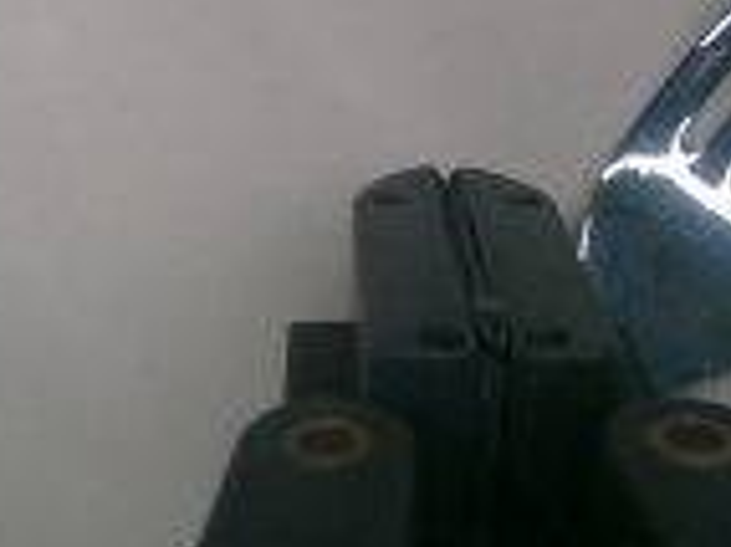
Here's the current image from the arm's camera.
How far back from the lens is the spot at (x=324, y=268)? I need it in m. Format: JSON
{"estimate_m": 0.116}
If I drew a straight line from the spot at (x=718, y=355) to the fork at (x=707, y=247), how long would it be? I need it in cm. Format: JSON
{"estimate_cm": 1.1}
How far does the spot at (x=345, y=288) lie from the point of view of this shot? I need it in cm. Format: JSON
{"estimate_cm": 11.6}
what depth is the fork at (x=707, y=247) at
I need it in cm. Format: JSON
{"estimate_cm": 11.5}
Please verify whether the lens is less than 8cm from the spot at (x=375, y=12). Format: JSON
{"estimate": false}
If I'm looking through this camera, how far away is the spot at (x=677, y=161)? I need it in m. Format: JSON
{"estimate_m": 0.116}
